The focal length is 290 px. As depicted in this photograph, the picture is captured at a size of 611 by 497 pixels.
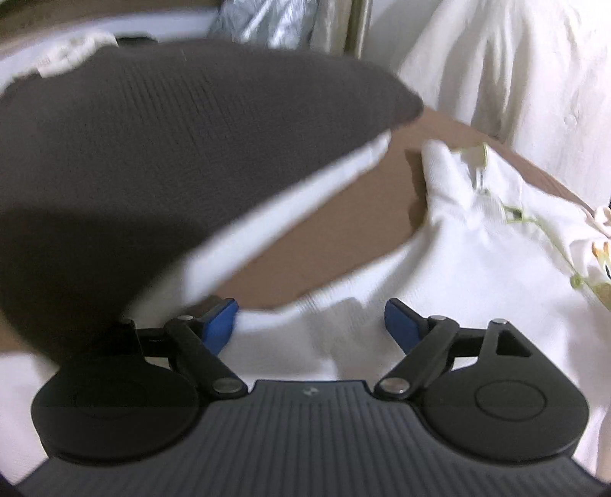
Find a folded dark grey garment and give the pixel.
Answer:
(172, 153)

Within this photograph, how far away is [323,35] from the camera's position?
2.609 ft

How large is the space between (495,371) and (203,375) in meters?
0.08

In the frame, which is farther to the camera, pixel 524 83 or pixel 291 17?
pixel 291 17

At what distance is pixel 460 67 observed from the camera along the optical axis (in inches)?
23.26

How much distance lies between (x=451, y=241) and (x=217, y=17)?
33.65 inches

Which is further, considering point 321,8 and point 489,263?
point 321,8

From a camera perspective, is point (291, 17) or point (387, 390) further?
point (291, 17)

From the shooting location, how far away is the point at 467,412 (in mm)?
50

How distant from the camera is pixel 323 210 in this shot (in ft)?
0.86

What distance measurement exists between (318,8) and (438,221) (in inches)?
36.10

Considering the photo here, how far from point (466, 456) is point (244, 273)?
18.0cm

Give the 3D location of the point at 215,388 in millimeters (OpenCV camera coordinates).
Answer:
(-23, 35, 63)

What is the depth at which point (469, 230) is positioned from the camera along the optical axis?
0.882 ft

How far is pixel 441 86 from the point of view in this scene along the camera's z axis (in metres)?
0.66

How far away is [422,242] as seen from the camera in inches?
9.70

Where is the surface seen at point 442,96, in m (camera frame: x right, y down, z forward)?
(0.372, -0.425, 0.664)

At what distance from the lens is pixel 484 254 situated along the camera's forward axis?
0.25 meters
